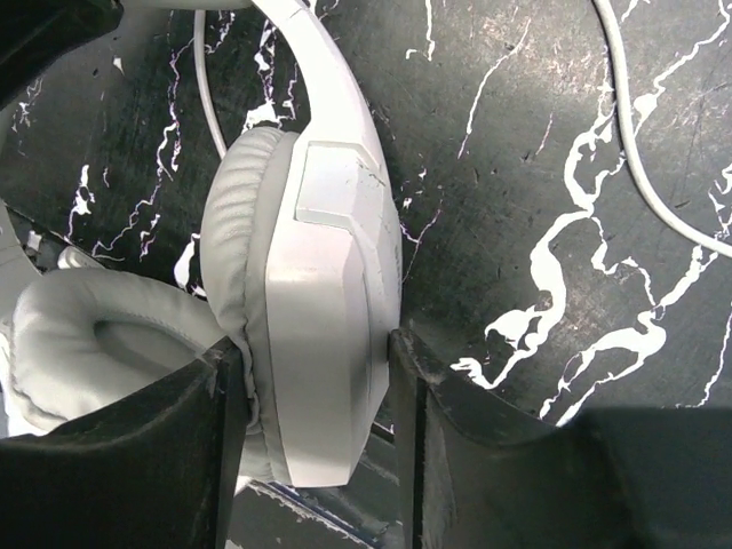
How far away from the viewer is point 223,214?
13.4 cm

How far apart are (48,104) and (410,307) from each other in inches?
7.90

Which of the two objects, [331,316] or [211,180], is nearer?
[331,316]

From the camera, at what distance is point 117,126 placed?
230 millimetres

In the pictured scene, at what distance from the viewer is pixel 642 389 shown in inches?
8.33

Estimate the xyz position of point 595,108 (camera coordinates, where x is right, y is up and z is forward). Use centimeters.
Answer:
(8.4, 6.1, 18.6)

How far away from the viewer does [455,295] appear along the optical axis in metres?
0.218

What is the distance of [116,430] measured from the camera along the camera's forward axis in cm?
7.0

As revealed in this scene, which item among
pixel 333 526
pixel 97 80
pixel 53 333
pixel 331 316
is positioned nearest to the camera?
pixel 331 316

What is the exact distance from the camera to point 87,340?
0.559ft

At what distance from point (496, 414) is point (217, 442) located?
0.193 ft

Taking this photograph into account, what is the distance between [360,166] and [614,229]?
4.54 inches

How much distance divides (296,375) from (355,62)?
131mm

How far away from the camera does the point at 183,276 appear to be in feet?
0.804

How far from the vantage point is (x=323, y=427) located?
0.474 ft

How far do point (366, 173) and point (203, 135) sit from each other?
0.118 m

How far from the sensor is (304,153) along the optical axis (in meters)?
0.136

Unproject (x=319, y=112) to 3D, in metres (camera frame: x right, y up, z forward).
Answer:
(-0.013, 0.046, 0.142)

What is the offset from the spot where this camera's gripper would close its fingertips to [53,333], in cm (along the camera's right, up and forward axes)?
(-9.4, -0.1, 1.7)

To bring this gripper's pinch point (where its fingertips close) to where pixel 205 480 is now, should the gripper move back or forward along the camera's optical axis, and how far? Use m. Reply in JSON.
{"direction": "back", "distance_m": 0.053}

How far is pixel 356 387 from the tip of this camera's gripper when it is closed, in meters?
0.019

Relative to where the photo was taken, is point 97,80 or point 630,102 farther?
point 97,80

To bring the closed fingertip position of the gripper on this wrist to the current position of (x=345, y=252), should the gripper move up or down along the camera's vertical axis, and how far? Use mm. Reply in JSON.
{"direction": "up", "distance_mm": 25}

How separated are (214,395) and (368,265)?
0.052m

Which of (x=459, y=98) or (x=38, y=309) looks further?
(x=459, y=98)

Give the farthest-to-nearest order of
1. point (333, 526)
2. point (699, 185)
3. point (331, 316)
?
point (333, 526) > point (699, 185) > point (331, 316)

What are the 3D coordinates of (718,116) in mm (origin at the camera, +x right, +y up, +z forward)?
(124, 56, 178)
